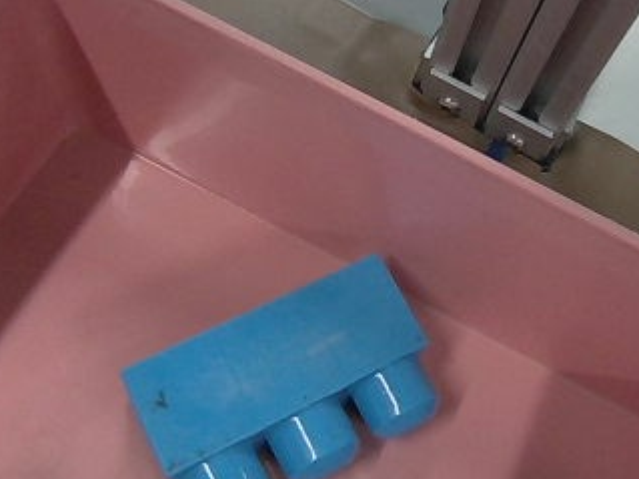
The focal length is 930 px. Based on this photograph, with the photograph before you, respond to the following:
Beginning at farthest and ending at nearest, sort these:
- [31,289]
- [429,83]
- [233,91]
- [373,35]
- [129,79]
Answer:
[373,35] > [429,83] > [31,289] > [129,79] > [233,91]

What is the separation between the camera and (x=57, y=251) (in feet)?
1.148

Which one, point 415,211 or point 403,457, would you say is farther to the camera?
point 403,457

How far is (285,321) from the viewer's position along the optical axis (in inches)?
12.42

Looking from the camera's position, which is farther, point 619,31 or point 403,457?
point 403,457

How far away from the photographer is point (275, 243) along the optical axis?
0.358 metres

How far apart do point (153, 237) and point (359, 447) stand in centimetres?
10.9

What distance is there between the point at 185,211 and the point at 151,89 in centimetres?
5.6

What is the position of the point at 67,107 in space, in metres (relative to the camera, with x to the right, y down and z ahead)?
(-0.093, -0.049, 0.351)

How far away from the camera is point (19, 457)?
1.060ft

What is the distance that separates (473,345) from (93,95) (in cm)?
16.8

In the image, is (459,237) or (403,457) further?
(403,457)

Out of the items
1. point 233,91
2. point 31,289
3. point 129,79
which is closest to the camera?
point 233,91

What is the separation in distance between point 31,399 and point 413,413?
0.427 ft

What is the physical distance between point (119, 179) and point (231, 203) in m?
0.043

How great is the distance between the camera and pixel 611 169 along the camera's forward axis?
0.381m

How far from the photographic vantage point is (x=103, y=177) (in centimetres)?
36.1

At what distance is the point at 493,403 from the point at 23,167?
0.193m

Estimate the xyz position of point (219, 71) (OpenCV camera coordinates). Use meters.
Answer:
(-0.031, -0.053, 0.291)

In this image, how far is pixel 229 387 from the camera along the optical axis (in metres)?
0.306

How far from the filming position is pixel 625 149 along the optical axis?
1.260ft

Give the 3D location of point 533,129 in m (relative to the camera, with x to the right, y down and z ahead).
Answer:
(0.084, -0.043, 0.357)

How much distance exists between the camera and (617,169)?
1.251ft
